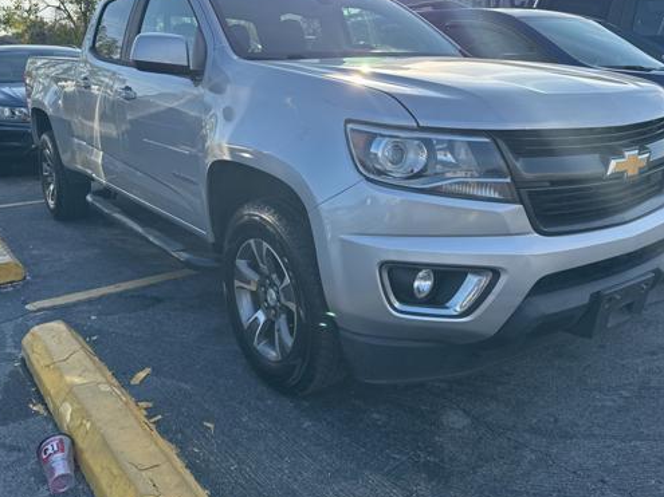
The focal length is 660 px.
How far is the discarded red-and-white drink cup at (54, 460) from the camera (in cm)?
235.2
